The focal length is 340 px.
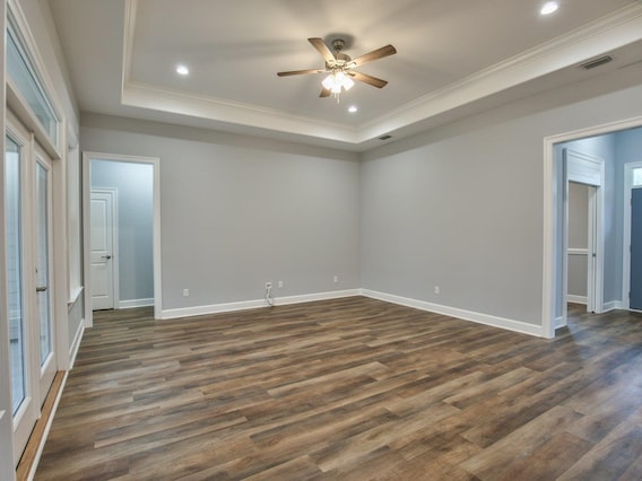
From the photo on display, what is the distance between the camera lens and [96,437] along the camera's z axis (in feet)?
6.92

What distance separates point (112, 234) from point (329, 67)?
4.72 m

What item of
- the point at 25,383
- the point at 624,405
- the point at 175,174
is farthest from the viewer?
the point at 175,174

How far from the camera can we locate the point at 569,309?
19.1 feet

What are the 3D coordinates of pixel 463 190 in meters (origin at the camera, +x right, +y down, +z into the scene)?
(2.13, -0.75, 5.18)

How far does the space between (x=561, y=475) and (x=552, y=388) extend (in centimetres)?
120

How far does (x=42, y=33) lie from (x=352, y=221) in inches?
216

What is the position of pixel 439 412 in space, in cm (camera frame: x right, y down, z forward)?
(85, 125, 250)

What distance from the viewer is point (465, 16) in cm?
314

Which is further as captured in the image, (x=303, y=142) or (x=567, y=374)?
(x=303, y=142)

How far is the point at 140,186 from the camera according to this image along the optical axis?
6052 millimetres

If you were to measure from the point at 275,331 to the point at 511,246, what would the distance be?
3322mm

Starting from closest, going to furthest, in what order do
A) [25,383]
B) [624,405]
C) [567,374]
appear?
1. [25,383]
2. [624,405]
3. [567,374]

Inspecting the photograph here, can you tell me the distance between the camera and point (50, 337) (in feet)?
9.39

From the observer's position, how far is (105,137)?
15.4 feet

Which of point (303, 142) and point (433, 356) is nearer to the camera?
point (433, 356)

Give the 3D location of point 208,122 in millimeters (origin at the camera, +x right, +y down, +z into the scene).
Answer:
(-1714, -1792, 5093)

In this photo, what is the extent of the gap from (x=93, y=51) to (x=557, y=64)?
4594 millimetres

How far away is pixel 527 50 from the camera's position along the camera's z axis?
3.74 metres

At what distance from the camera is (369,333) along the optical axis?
4.41 m

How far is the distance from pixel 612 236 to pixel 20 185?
7.68 m

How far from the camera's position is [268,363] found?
11.1 feet

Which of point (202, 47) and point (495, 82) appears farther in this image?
point (495, 82)
